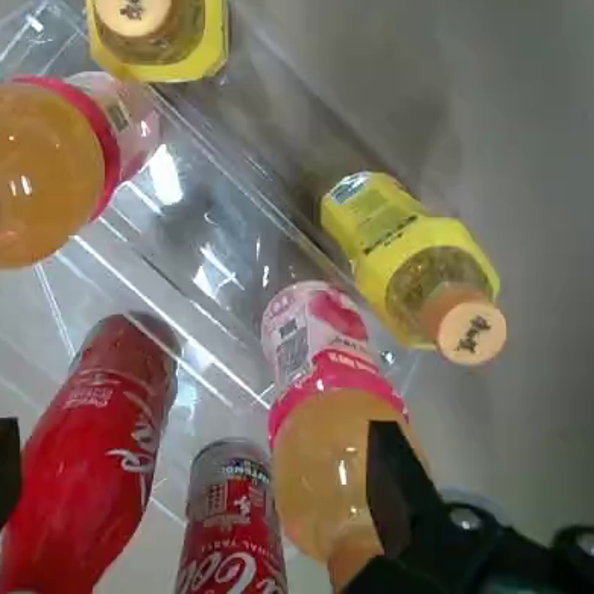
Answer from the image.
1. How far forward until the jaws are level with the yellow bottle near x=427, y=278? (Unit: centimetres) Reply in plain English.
12 cm along the approach axis.
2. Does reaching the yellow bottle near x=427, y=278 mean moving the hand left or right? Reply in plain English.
Confirmed: right.
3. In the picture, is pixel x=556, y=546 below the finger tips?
Yes.
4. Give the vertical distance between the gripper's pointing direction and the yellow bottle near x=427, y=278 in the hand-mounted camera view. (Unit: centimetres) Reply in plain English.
Nudge it 2 cm up.
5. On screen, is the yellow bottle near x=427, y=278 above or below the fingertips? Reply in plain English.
The yellow bottle near x=427, y=278 appears above the fingertips in the photo.
